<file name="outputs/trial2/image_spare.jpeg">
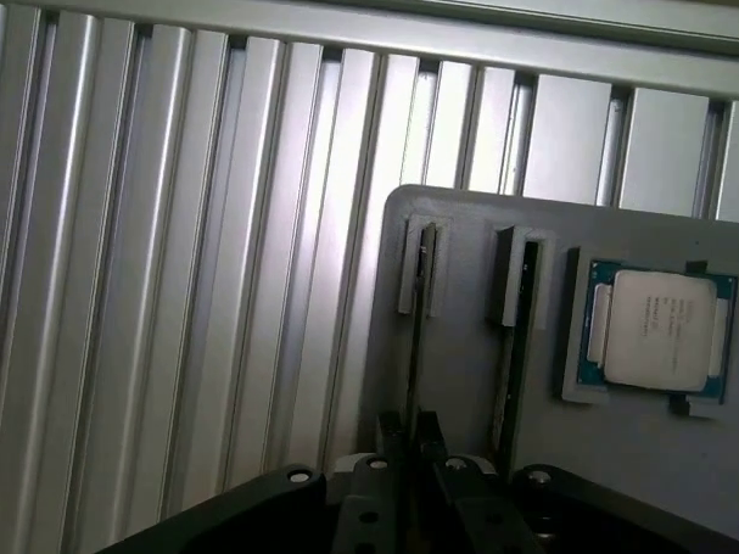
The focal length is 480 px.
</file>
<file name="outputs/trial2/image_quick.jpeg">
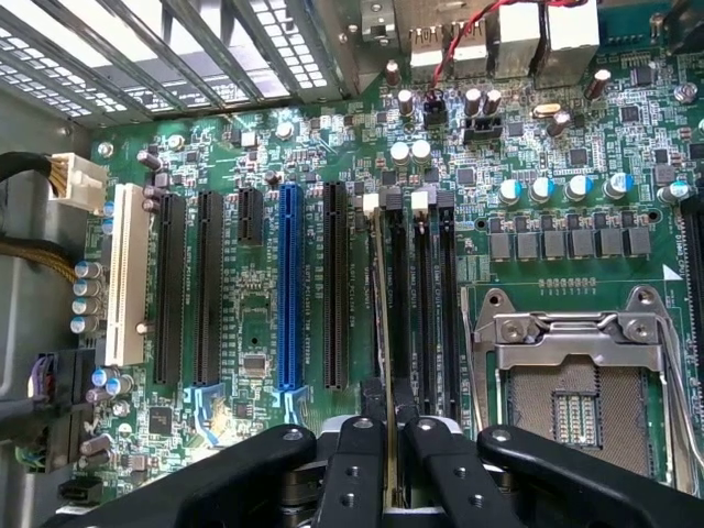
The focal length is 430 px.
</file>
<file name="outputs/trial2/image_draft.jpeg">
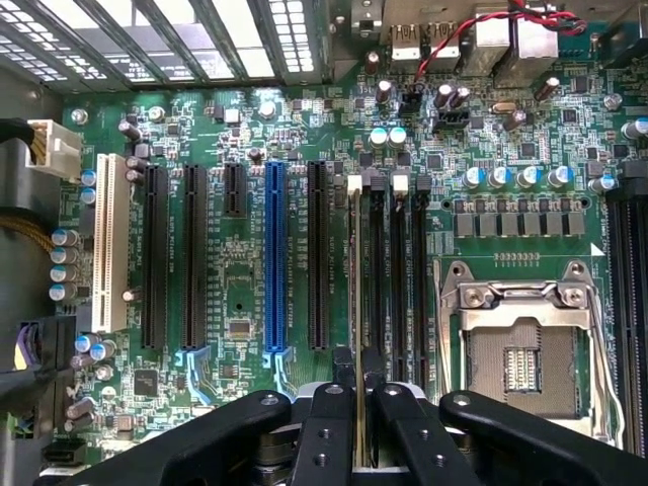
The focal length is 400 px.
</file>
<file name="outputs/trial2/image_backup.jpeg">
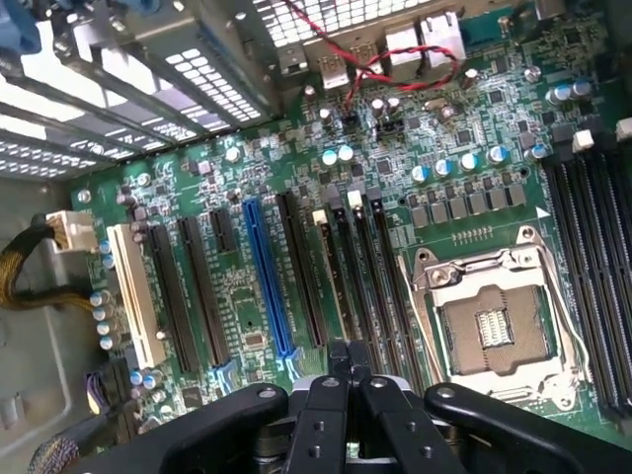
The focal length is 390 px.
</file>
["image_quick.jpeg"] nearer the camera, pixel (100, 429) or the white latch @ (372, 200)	the white latch @ (372, 200)
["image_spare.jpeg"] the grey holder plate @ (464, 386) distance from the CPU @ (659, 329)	74 mm
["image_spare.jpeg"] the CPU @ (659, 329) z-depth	175 mm
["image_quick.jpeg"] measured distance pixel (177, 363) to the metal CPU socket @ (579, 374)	174 mm
